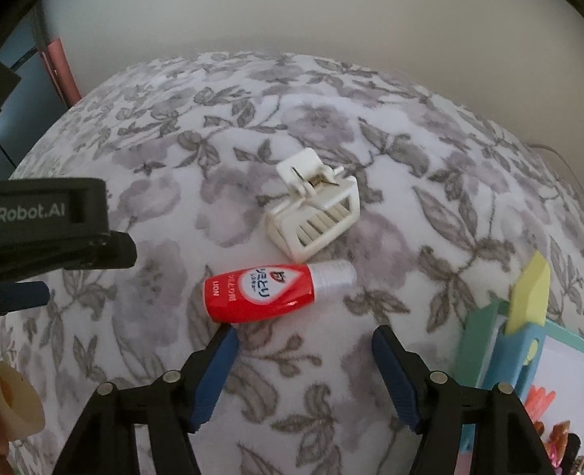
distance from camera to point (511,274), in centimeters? 13 centimeters.
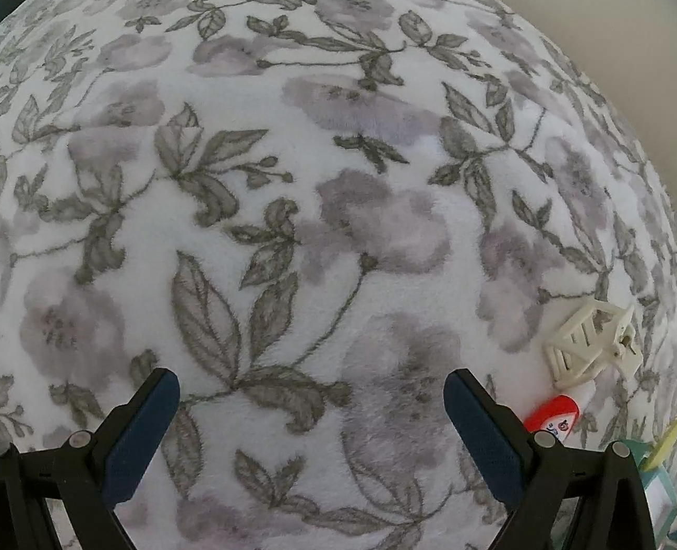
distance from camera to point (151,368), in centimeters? 12 centimeters.
